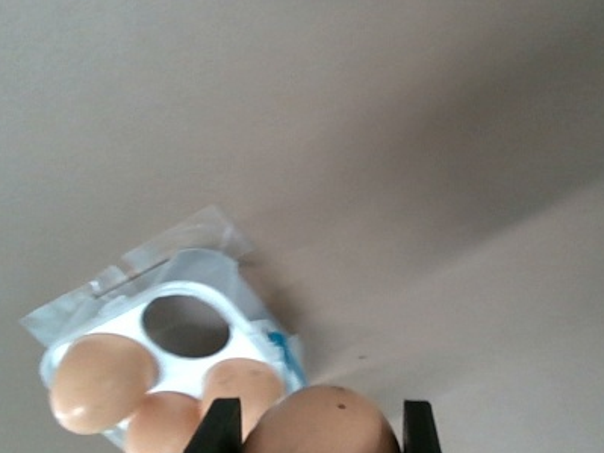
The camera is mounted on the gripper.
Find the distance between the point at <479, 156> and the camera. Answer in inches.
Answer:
10.1 in
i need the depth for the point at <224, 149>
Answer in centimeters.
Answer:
26.5 cm
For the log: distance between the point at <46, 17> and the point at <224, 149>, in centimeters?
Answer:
8.6 cm
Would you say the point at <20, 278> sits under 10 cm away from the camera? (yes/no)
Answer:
no
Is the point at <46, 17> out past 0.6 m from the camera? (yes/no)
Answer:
no
